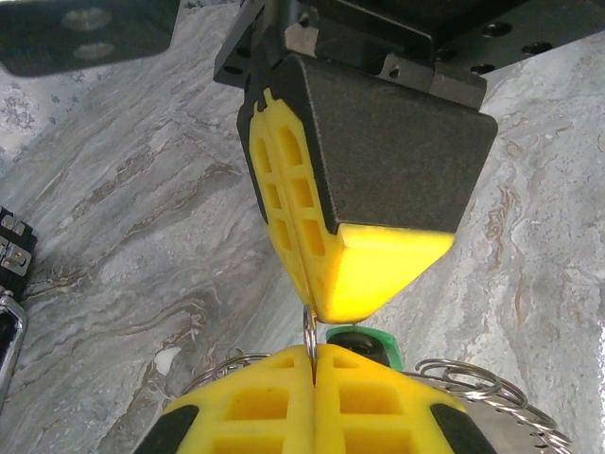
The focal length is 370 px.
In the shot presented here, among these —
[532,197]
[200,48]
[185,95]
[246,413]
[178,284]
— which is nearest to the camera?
[246,413]

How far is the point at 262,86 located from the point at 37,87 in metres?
0.635

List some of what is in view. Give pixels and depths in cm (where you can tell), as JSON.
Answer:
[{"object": "green key", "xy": [359, 339], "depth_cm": 10.9}, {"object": "small split ring", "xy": [310, 330]}]

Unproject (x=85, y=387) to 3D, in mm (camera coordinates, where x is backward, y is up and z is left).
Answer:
(-280, -122, 169)

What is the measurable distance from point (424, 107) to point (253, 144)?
2.00 inches

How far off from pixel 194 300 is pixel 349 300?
0.760ft

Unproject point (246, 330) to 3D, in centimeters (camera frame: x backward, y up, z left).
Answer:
(-27.4, -7.6, 4.5)

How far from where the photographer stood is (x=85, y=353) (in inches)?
11.74

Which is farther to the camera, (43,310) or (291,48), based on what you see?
(43,310)

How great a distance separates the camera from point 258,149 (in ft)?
0.366

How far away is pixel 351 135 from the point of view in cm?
7.9

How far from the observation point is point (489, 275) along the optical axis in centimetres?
25.0

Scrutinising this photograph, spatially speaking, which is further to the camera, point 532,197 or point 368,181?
point 532,197

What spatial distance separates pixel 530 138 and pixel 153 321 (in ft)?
1.142

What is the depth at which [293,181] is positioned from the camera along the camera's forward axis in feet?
0.311

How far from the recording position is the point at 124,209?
395 millimetres

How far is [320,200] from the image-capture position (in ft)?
0.272

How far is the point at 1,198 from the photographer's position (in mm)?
475
